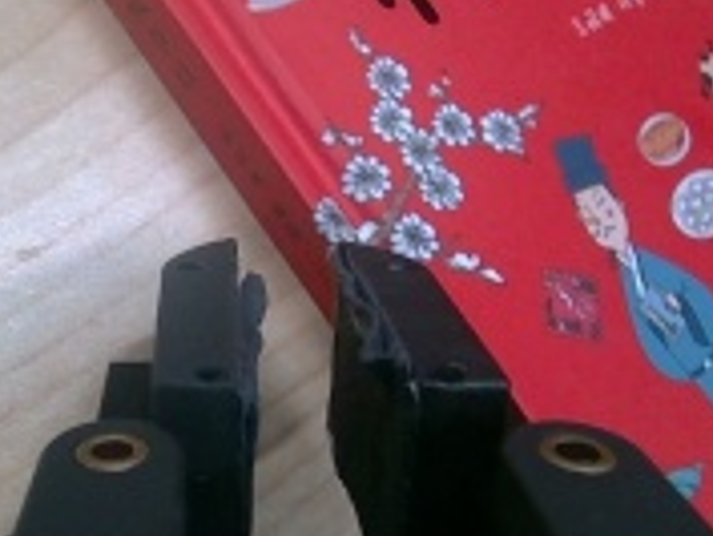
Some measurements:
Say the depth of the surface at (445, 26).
13.0 cm
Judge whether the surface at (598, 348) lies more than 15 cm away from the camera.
No
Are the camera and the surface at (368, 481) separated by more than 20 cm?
No
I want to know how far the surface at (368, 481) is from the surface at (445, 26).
7.3 cm
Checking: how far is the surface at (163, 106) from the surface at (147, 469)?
6.7 cm
